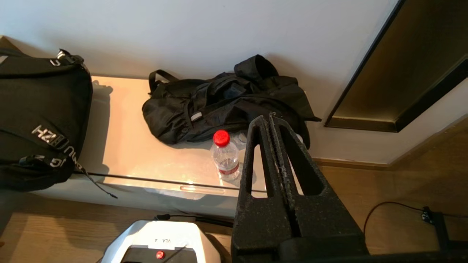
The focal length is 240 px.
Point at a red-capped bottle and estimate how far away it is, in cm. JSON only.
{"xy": [228, 158], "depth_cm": 53.2}
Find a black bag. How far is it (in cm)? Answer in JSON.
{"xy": [46, 86], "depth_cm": 60.5}
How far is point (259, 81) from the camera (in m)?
0.635
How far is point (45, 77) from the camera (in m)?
0.617
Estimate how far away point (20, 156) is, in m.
0.514
